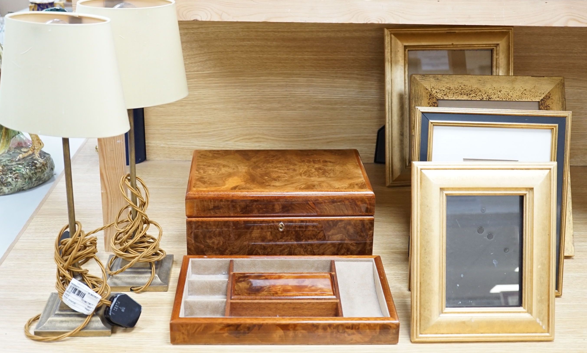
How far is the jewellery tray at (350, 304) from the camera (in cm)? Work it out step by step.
Opposite edges: (173, 301), (394, 303)
True size ≈ 34.3 cm
Apparent size = √((394 - 173)² + (303 - 301)²) = 221 px
Focal length ≈ 550 px
Distance = focal length · true size / apparent size = 550 · 34.3 / 221 = 85.4 cm
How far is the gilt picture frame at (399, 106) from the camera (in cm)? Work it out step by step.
Opposite edges: (406, 28), (406, 185)
True size ≈ 34.9 cm
Apparent size = 185 - 28 = 157 px
Distance = focal length · true size / apparent size = 550 · 34.9 / 157 = 122.3 cm
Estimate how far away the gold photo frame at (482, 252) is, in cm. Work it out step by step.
Opposite edges: (482, 162), (482, 340)
True size ≈ 26.8 cm
Apparent size = 340 - 162 = 178 px
Distance = focal length · true size / apparent size = 550 · 26.8 / 178 = 82.8 cm
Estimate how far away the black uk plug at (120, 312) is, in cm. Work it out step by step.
Opposite edges: (104, 310), (141, 310)
True size ≈ 5.4 cm
Apparent size = 141 - 104 = 37 px
Distance = focal length · true size / apparent size = 550 · 5.4 / 37 = 80.3 cm
